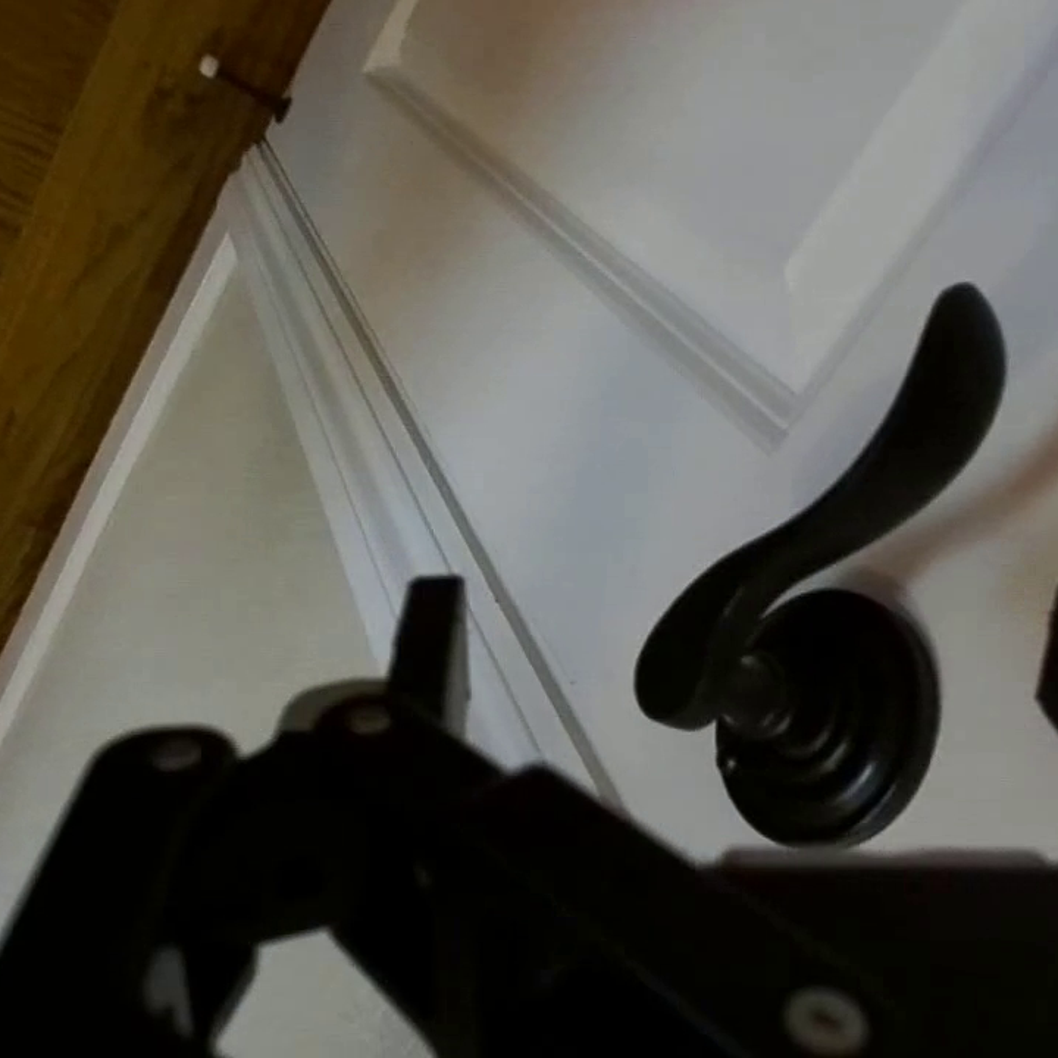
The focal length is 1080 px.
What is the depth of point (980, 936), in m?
0.087
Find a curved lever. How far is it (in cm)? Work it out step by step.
Pixel: (694, 678)
Edges: (660, 720), (1000, 330)
Apparent size = √((1000 − 660)² + (720 − 330)²) = 517 px
Actual size ≈ 10.7 cm
Distance = focal length × actual size ÷ apparent size = 1080 × 10.7 ÷ 517 = 22.4 cm
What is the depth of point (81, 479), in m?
1.146
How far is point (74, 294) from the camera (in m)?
1.043
